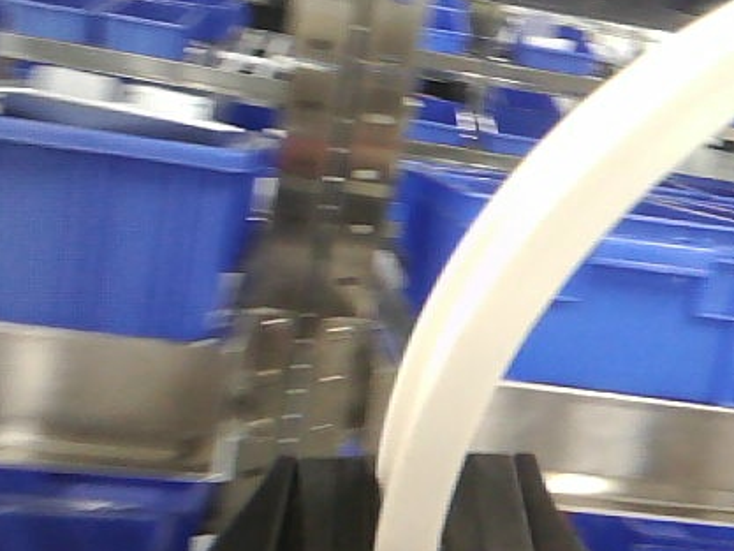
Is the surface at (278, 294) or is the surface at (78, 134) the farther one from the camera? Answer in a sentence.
It's the surface at (278, 294).
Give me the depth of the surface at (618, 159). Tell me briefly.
Approximately 9.3 cm.
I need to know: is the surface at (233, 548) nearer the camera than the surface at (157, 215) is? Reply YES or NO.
YES
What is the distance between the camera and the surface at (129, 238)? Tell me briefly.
Maybe 64.0 cm.
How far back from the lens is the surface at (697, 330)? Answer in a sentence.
I'd estimate 78.0 cm.
